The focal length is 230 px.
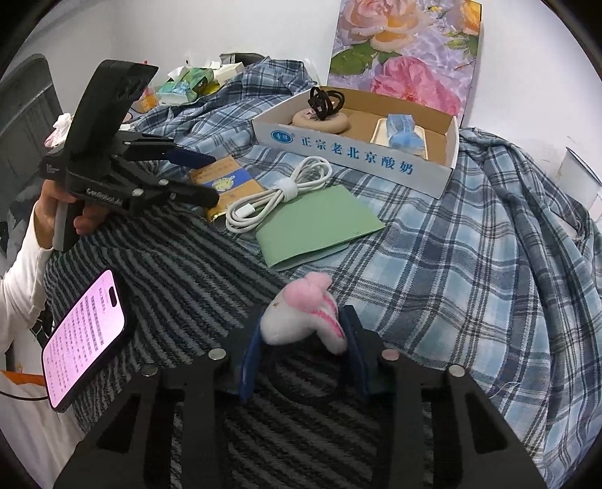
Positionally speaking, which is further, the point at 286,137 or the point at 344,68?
the point at 344,68

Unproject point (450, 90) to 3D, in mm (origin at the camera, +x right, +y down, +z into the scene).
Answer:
(255, -274, 257)

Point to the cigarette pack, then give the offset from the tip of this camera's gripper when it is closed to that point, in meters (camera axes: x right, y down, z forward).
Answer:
(226, 181), offset (-0.072, -0.104, 0.079)

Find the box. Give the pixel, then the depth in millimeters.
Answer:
[357, 157], 219 millimeters

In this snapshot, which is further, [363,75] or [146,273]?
[363,75]

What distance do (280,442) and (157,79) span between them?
1.701 m

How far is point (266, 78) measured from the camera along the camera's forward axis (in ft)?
1.329

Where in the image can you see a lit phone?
(84, 339)

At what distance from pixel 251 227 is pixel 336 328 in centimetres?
10.8

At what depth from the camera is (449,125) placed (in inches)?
10.37

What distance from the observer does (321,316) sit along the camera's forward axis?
0.318 ft

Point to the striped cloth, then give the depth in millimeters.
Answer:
[188, 271], 142 millimeters

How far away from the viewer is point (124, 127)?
38.7 cm

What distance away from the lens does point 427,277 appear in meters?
0.147

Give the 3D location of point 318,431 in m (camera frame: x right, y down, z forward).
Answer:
(0.008, 0.082, 0.081)

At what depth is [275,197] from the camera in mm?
186

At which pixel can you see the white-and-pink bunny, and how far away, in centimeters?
[301, 319], 9.7 centimeters

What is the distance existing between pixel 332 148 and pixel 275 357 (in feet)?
0.677

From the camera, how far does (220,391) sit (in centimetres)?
6.2

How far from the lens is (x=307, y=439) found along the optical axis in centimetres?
7.9

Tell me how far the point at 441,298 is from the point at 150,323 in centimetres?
19.0

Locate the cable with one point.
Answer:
(278, 196)

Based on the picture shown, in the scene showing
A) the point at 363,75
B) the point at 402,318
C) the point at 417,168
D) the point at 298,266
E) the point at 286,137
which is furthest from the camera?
the point at 363,75
